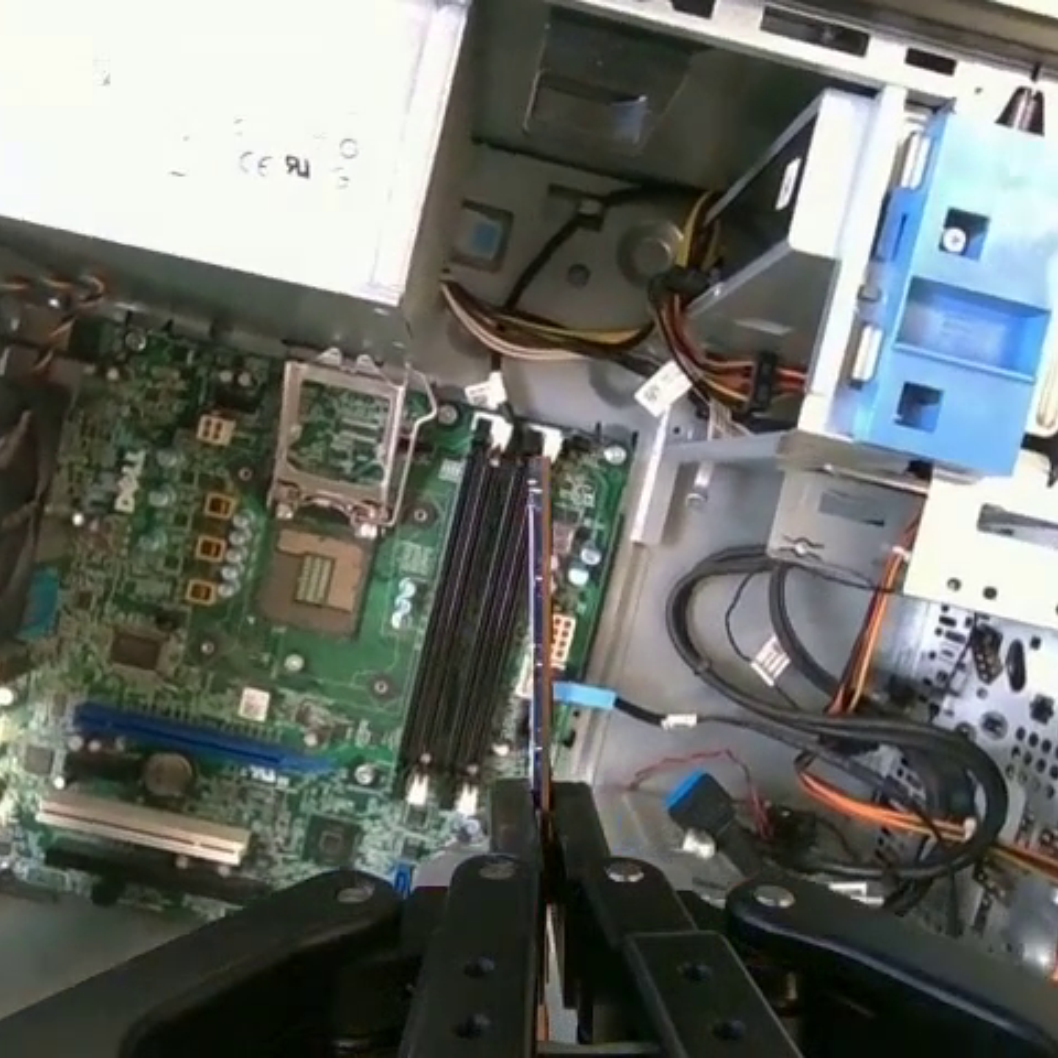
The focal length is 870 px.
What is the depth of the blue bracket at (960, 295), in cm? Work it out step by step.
True size ≈ 8.1 cm
Endpoints: (919, 454), (1004, 128)
Size in the image = √((1004 - 919)² + (454 - 128)²) = 337 px
Distance from the camera = focal length · true size / size in the image = 870 · 8.1 / 337 = 20.9 cm
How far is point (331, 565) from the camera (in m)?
0.364
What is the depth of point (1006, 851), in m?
0.295
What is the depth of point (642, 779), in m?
0.390
